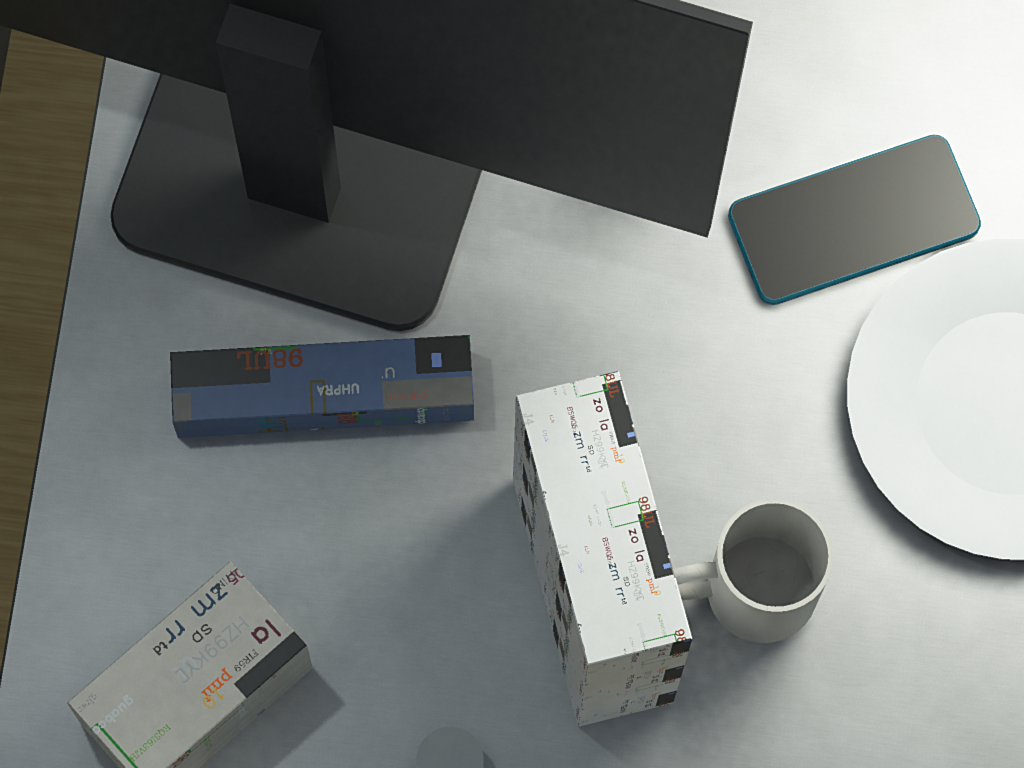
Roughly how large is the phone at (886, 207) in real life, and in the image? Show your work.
Real size ~ 15.3 cm
Endpoints: (743, 256), (964, 181)
Apparent size = sqrt((964 - 743)**2 + (256 - 181)**2) = 233 px
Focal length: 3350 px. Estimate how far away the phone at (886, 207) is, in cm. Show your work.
Distance from the camera = focal length * real size / apparent size = 3350 * 15.3 / 233 = 220.0 cm
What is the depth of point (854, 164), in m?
2.171
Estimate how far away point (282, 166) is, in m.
2.075
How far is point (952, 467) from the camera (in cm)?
212.1
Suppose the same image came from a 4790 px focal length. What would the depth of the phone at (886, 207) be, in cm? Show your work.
Distance from the camera = focal length * real size / apparent size = 4790 * 15.3 / 233 = 314.5 cm
